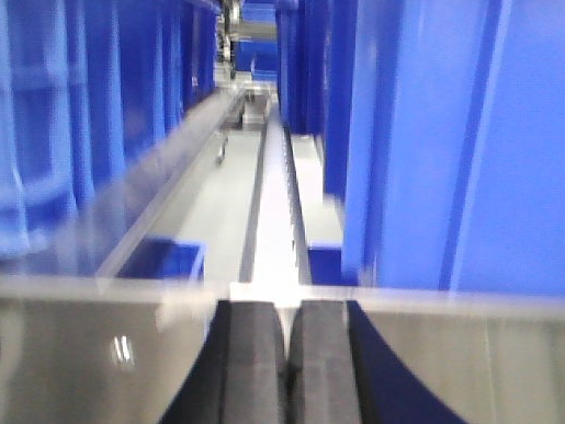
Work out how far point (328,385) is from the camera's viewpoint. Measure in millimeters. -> Roughly 85mm.
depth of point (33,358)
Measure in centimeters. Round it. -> Roughly 21cm.
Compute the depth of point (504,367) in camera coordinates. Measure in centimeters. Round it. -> Roughly 21cm.
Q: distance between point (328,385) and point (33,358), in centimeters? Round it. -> Roughly 17cm.
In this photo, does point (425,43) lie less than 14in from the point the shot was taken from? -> Yes.
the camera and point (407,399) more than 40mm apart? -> Yes.
